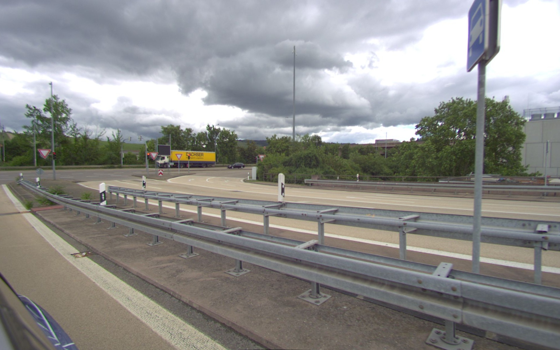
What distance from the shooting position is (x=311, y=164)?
34561 millimetres

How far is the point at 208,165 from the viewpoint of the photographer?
7464 cm

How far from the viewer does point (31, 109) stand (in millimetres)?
54752

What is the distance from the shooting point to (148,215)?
844 cm

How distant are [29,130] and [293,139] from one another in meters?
50.8

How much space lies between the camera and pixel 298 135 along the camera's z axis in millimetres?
57847

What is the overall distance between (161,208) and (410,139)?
55280 mm

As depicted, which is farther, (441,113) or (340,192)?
(441,113)

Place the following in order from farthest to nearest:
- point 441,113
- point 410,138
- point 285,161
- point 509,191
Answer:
point 410,138 → point 441,113 → point 285,161 → point 509,191

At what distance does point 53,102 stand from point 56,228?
6085 cm

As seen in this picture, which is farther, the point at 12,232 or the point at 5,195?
the point at 5,195

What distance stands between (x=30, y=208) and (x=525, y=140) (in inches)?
2340

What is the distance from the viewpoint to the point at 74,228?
775 cm

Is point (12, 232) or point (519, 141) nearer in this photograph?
point (12, 232)

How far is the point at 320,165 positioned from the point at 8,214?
28.3m

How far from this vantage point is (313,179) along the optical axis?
91.0ft

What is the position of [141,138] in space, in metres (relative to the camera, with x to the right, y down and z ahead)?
(-25.34, -6.59, 55.02)

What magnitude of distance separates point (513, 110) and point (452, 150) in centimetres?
1327

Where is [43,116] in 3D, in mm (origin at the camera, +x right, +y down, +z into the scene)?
(-44520, -10658, 55741)

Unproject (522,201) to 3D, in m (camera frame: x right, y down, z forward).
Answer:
(11.48, 1.27, 13.55)

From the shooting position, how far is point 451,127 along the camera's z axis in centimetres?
4941

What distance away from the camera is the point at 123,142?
64.3 meters

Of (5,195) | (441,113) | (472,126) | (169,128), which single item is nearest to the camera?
(5,195)
